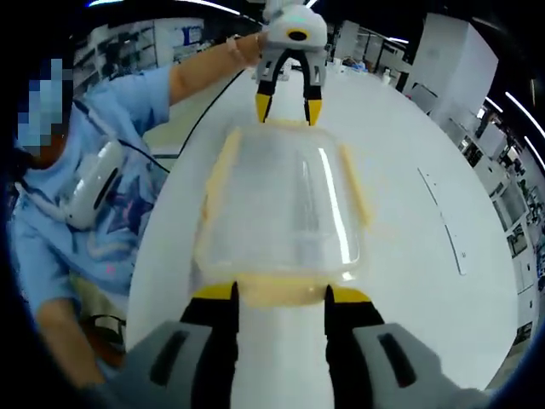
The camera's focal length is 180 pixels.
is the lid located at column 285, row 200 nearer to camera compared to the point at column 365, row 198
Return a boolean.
true
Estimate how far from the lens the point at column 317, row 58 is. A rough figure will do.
The depth is 19 cm.
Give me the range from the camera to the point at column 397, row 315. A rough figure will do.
Its depth is about 17 cm.
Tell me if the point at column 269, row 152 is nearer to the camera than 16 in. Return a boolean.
true
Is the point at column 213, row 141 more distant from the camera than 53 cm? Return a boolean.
false
